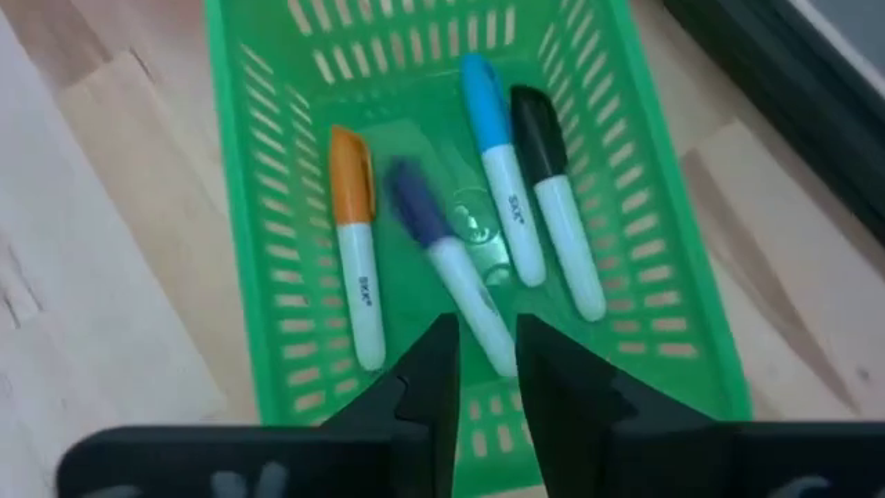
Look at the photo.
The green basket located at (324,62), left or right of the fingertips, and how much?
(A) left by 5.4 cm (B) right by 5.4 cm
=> A
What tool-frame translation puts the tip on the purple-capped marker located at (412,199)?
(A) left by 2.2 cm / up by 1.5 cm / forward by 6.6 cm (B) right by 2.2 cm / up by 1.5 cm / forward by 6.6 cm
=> A
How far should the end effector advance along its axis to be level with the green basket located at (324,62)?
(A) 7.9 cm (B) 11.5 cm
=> A
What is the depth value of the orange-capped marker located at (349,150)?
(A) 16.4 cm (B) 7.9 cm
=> A
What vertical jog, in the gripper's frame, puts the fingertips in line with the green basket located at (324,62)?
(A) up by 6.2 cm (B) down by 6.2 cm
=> A
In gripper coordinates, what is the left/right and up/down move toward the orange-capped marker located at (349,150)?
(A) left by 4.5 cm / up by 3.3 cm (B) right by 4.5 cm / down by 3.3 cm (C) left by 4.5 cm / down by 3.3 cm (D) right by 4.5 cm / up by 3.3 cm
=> A
